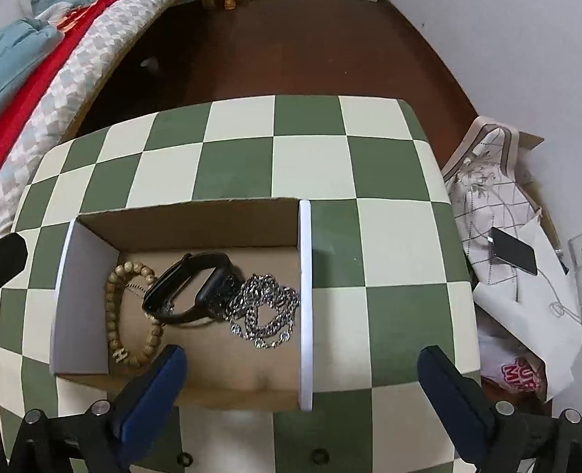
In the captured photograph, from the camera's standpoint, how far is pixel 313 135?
27.9 cm

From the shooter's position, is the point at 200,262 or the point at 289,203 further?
the point at 200,262

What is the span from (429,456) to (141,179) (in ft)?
1.239

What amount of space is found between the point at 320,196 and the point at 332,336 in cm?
12.0

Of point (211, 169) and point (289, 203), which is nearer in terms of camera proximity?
point (289, 203)

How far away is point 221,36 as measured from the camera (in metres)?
1.205

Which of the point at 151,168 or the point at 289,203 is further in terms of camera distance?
the point at 151,168

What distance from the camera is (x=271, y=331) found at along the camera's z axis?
0.656ft

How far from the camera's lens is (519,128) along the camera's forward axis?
2.022 feet

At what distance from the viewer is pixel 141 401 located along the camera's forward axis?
0.215ft

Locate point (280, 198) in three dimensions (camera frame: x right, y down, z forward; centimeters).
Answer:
(-0.6, -2.3, 16.7)

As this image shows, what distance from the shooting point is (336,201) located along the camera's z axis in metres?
0.246

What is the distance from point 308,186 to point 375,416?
0.666ft

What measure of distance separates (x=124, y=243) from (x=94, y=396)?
145mm

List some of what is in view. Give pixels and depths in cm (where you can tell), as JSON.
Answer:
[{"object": "wooden bead bracelet", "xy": [121, 318]}, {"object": "silver chain", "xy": [265, 314]}, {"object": "black watch", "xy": [194, 289]}, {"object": "open cardboard box", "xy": [194, 218], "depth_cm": 18.4}, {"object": "green-and-cream checkered table", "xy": [327, 150], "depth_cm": 27.0}, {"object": "phone", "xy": [513, 250], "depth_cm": 46.9}]

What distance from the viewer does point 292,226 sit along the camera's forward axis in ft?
0.645

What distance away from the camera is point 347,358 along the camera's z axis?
19.3 cm

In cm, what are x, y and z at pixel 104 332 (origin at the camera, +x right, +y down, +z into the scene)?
(-16.2, 7.7, 19.3)
